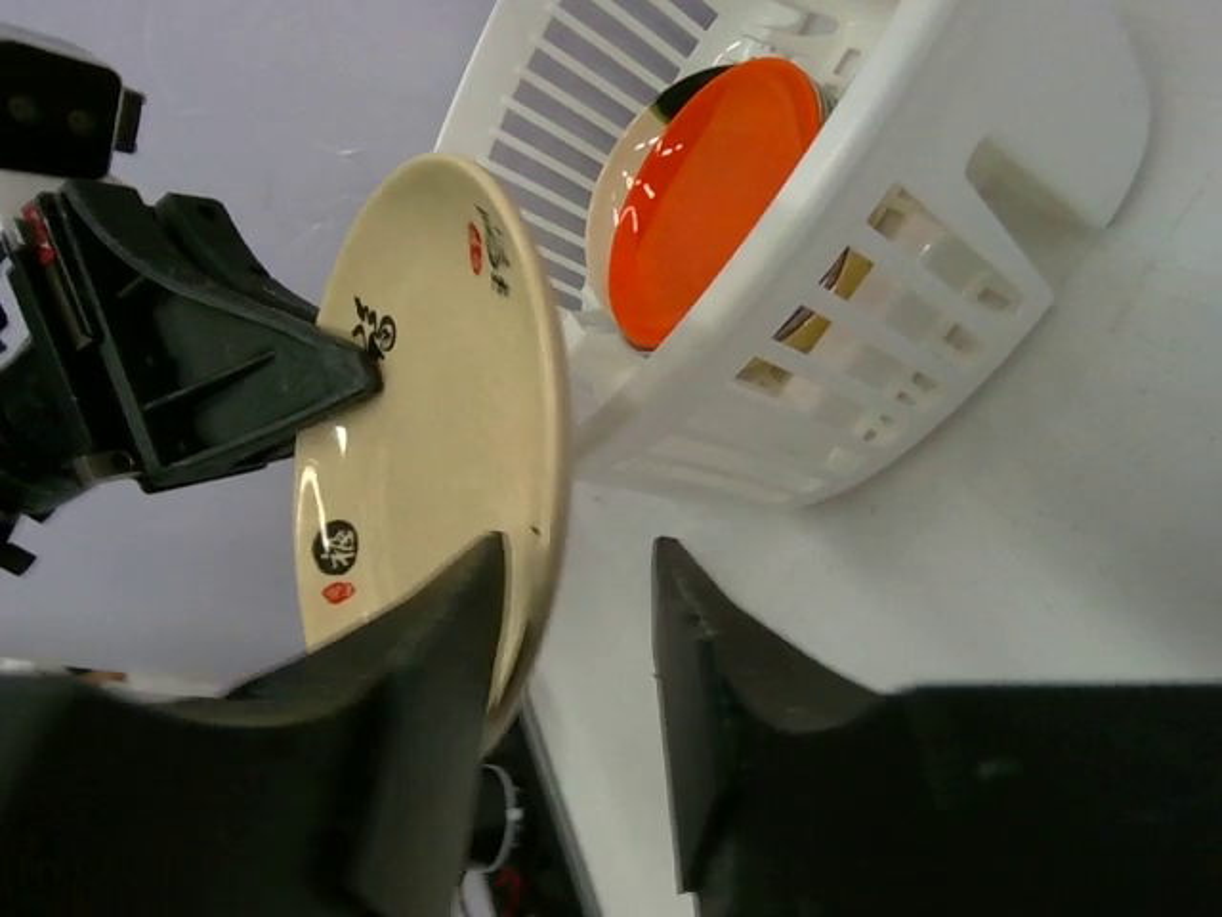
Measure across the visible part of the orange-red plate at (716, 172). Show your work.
True size ~ 15.1 cm
Edges: (612, 313), (791, 63)
Size in pixels = sqrt((791 - 612)**2 + (313 - 63)**2) = 307 px
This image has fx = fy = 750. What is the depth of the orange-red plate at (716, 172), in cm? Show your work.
Depth = focal length * true size / size in pixels = 750 * 15.1 / 307 = 36.9 cm
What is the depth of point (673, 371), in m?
0.224
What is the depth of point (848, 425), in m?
0.299
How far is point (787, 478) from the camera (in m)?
0.322
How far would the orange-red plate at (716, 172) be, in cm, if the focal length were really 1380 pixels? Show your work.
Depth = focal length * true size / size in pixels = 1380 * 15.1 / 307 = 67.9 cm
